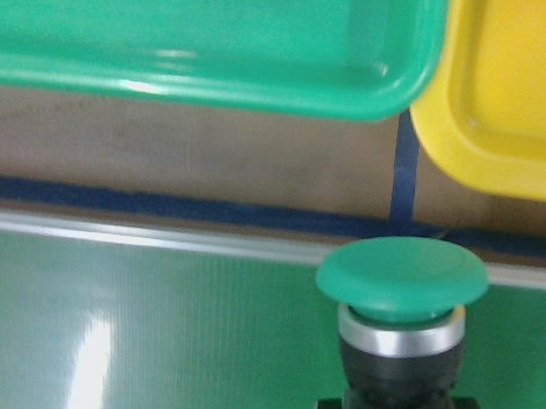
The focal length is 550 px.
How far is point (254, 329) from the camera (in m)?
0.173
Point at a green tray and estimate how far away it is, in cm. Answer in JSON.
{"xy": [307, 33], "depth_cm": 21.7}
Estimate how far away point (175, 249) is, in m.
0.168
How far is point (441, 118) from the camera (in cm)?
20.1
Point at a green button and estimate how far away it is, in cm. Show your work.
Position in the image: (398, 281)
Opposite edges: (316, 281), (487, 281)
Span in pixels = 487 - 316 = 171 px
True span ≈ 4.2 cm
Depth = focal length * true span / span in pixels = 550 * 4.2 / 171 = 13.5 cm
